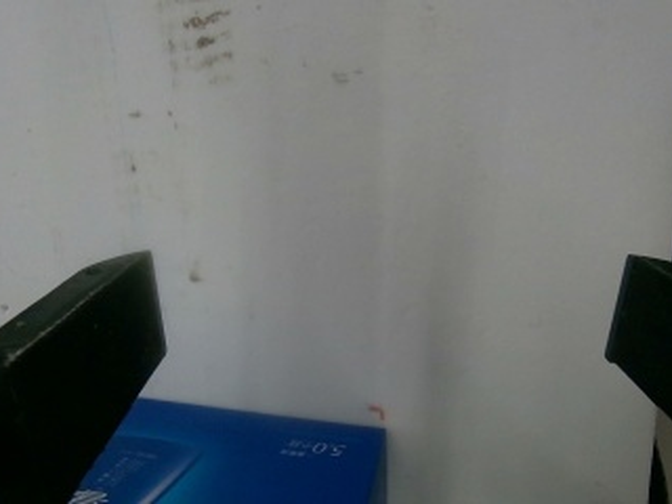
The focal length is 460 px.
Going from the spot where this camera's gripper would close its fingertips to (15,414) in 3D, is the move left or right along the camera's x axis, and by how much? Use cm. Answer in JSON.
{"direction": "left", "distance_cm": 5.3}

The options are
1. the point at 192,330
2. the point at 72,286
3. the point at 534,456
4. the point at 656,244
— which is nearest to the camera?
the point at 72,286

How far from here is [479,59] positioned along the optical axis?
221mm

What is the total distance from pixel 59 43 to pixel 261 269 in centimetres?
18.4

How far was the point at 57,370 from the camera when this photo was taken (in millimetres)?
66

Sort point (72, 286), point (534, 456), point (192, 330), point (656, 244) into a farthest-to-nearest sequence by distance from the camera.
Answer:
point (192, 330) > point (534, 456) > point (656, 244) > point (72, 286)

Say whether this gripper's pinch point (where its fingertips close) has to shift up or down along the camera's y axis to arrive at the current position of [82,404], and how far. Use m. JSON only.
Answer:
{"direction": "down", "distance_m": 0.018}

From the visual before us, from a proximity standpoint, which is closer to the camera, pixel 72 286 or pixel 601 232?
pixel 72 286

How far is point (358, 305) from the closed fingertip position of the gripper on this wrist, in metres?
0.146

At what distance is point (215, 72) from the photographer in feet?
0.829

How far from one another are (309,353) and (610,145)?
191mm

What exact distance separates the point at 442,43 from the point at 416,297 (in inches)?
5.13

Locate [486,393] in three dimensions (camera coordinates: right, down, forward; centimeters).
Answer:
(8.2, 7.7, 24.8)

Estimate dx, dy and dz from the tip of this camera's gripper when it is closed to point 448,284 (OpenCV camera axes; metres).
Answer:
(0.049, 0.011, 0.130)

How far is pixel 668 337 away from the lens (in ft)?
0.254

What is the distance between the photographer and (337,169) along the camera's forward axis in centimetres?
24.6

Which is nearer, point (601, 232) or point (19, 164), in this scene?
point (601, 232)

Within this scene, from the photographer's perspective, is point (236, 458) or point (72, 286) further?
point (236, 458)

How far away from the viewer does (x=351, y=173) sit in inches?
9.64

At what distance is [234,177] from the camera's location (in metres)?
0.261

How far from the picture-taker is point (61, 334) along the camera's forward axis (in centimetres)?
6.7

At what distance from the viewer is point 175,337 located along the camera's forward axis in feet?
0.945

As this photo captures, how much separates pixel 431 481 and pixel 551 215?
0.165 meters

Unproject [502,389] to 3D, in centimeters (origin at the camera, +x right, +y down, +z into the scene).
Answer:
(9.0, 7.4, 24.5)

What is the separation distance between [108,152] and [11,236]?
0.325 feet

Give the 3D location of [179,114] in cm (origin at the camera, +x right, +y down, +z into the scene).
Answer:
(-9.1, -8.0, 26.2)

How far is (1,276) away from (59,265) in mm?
52
